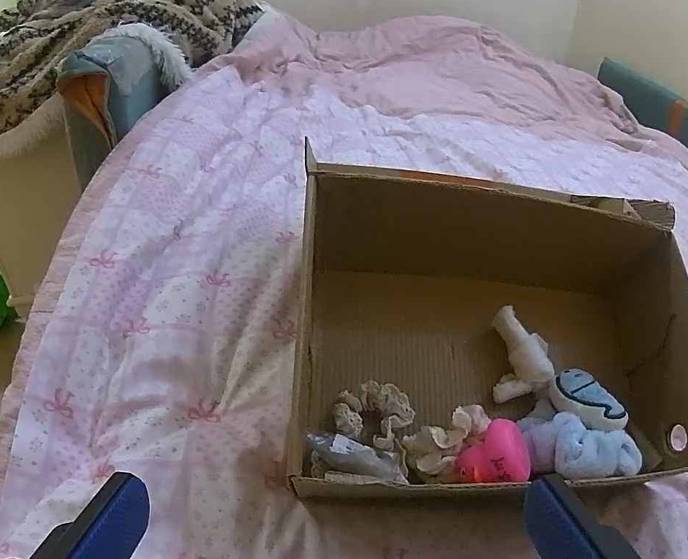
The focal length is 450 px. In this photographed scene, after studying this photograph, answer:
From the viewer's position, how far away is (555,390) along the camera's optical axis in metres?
0.281

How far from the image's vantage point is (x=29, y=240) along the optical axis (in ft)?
2.473

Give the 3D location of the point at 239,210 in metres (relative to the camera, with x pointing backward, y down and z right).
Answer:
(-0.484, -0.077, -0.114)

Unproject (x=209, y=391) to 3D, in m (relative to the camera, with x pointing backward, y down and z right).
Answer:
(-0.319, 0.082, -0.101)

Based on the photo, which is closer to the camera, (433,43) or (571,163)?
(571,163)

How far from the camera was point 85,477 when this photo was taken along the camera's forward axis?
0.250 metres

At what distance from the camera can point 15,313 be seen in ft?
2.992

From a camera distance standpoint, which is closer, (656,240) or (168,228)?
(656,240)

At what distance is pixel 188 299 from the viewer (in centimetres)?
36.5

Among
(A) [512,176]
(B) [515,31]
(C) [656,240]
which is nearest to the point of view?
(C) [656,240]

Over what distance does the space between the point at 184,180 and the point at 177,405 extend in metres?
0.268

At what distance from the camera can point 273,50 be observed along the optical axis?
3.115 ft

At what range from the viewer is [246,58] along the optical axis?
84.0cm

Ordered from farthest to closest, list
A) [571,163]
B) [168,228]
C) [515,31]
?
[515,31] > [571,163] > [168,228]

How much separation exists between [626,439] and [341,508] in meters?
0.191

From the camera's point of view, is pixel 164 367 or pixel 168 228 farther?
pixel 168 228

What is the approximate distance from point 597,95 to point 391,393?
1.413 meters

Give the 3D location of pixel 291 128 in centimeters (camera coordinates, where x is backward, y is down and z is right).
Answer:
(-68.4, -24.2, -8.1)

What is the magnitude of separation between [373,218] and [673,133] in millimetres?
1345

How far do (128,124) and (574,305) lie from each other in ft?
1.764

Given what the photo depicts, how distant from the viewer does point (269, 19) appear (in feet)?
3.195

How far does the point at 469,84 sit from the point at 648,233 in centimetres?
108.8

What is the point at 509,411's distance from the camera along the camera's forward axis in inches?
12.05
